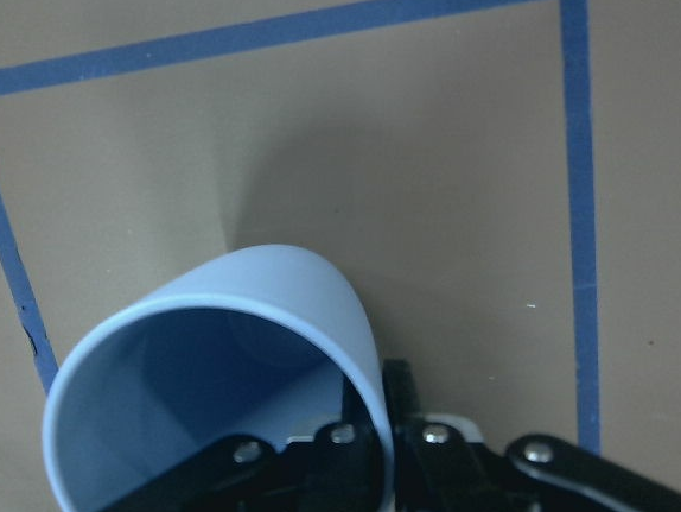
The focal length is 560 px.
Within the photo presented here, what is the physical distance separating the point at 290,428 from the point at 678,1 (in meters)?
0.203

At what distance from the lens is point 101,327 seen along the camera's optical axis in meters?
0.124

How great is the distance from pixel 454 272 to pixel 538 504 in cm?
13.4

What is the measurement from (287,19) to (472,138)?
82 millimetres

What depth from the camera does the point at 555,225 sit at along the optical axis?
0.727 feet

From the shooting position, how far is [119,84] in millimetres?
214

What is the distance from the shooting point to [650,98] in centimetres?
20.5

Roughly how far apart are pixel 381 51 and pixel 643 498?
166mm

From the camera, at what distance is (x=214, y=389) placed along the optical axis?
0.656 feet

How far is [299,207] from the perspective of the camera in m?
0.225

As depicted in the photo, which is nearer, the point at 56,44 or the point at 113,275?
the point at 56,44

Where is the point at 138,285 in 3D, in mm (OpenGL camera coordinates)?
(-87, -13, -239)

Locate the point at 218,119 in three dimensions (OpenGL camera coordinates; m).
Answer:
(-0.047, 0.053, -0.216)

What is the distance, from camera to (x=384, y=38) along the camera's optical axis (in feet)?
0.669

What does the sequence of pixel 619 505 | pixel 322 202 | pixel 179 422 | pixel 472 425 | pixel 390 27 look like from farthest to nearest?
1. pixel 322 202
2. pixel 390 27
3. pixel 179 422
4. pixel 472 425
5. pixel 619 505

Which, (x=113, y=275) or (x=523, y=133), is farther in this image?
(x=113, y=275)

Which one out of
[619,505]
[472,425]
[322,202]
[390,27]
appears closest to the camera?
[619,505]

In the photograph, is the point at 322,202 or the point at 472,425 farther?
the point at 322,202

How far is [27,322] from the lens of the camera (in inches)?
9.73

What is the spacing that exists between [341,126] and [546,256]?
98 millimetres

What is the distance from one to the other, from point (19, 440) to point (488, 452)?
24.9 cm

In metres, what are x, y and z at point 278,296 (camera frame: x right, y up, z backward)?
(-0.015, -0.010, -0.133)

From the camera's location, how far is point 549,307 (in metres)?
0.232
